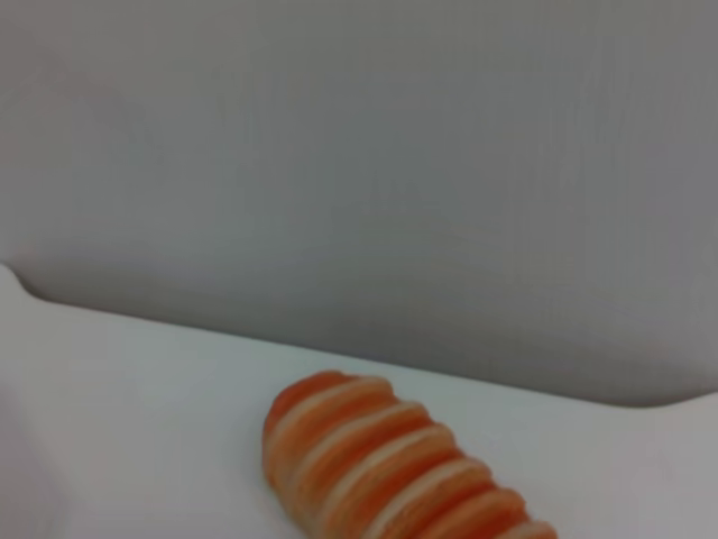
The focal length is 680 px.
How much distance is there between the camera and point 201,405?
0.300 meters

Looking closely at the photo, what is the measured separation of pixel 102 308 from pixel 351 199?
0.601 ft

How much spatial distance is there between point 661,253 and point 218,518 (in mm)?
194

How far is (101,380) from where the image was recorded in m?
0.315

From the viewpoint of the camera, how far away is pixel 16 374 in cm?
32.0

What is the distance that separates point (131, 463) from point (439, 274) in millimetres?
150

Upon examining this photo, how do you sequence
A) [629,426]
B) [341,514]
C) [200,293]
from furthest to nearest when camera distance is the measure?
[200,293] > [629,426] > [341,514]

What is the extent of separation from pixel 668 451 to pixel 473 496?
0.101 m

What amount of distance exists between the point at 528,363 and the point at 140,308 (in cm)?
21.1

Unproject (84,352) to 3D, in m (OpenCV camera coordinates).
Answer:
(-0.136, 0.039, 0.330)

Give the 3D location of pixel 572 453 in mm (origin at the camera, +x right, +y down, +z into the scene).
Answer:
(82, 72, 271)

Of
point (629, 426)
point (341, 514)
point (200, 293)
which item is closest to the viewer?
point (341, 514)

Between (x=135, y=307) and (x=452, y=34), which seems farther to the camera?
(x=135, y=307)

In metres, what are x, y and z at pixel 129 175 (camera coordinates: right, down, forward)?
(-0.109, -0.044, 0.315)

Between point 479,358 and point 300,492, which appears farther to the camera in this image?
point 479,358

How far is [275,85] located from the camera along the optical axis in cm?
26.3

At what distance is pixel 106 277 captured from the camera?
0.370 m

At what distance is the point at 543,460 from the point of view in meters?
0.269

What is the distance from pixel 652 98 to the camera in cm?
22.4

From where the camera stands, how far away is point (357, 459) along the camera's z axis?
229mm

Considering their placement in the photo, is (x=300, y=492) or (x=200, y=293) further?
(x=200, y=293)

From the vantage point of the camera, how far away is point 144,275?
0.359 m

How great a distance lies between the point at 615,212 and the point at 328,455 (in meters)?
0.137
